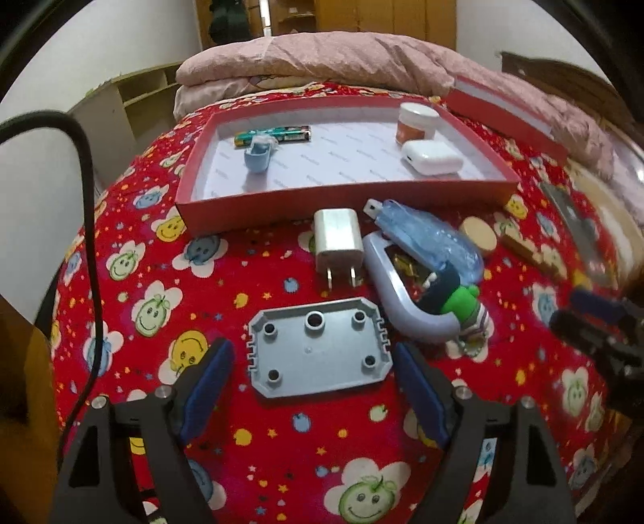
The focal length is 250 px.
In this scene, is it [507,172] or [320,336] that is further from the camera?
[507,172]

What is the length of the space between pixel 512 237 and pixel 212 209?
218mm

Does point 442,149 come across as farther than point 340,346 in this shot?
Yes

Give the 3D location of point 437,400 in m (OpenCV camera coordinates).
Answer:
(0.043, 0.043, 0.069)

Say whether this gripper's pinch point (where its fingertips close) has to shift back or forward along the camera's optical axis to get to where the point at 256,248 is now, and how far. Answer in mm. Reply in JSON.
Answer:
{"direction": "forward", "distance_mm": 24}

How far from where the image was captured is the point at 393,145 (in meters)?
0.217

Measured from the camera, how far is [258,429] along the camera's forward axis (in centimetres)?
10.0

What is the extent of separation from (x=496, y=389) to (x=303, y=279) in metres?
0.132

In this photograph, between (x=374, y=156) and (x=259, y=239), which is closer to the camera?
(x=259, y=239)

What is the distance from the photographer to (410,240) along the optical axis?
5.06 inches

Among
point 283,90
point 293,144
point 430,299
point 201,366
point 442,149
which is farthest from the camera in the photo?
point 283,90

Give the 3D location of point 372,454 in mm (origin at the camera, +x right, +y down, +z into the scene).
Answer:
(28, 83, 90)

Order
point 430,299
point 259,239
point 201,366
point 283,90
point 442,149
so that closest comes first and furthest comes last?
point 201,366, point 430,299, point 259,239, point 442,149, point 283,90

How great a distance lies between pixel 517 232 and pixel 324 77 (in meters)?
0.689

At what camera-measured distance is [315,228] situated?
5.24 inches

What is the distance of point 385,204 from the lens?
0.437 ft

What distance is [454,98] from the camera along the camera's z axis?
31.5 centimetres

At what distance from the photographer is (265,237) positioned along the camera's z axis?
15.9 centimetres

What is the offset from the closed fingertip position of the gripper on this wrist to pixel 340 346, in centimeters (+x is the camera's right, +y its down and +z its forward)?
(1.5, 0.0, -1.3)

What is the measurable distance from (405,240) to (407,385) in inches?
2.99

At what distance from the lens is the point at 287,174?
0.193 m

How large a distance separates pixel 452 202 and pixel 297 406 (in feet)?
0.573

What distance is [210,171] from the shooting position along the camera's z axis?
0.203 m

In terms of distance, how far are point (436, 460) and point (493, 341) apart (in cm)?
7.6

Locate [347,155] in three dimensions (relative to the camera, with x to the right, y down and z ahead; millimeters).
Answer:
(33, -110, 206)

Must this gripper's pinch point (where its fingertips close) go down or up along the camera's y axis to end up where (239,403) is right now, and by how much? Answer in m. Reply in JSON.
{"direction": "down", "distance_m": 0.029}

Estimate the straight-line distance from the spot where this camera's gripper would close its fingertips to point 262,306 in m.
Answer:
0.032
